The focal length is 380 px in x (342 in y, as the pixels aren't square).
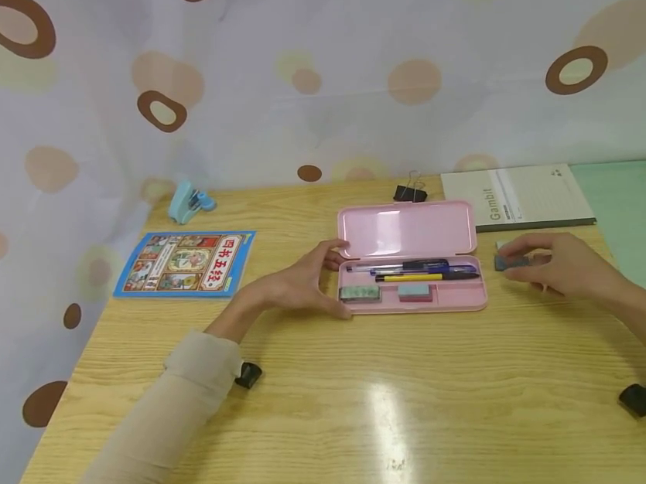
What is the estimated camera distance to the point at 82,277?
63.9cm

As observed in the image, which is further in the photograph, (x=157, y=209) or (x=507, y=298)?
(x=157, y=209)

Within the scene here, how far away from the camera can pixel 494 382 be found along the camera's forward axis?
1.421 feet

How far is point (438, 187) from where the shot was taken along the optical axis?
64.5cm

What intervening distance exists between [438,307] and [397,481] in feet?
0.74

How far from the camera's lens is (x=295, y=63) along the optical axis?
1.707 ft

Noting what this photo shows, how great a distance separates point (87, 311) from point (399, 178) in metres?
0.58

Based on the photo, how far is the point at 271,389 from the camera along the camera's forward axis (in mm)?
489

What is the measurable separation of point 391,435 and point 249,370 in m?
0.18

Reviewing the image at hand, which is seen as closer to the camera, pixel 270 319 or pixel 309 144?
pixel 270 319

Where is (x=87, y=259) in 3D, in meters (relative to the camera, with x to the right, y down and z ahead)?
(-0.381, 0.032, 0.651)

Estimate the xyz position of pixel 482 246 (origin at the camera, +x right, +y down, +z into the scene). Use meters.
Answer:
(0.241, 0.008, 0.563)

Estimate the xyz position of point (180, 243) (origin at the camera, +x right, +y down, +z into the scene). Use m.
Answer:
(-0.241, 0.002, 0.668)

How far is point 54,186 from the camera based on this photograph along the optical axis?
0.56m

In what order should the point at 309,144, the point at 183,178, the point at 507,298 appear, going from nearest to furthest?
the point at 507,298 → the point at 309,144 → the point at 183,178

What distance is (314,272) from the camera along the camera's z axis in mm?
512

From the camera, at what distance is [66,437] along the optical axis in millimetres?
502

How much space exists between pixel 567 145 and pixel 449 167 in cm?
18.3

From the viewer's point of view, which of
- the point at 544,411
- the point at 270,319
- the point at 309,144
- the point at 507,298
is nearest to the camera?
the point at 544,411

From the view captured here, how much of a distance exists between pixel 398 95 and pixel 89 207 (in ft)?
1.66

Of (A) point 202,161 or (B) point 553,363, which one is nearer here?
(B) point 553,363

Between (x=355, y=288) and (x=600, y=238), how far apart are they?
0.36 m

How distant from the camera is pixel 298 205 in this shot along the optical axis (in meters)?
0.70
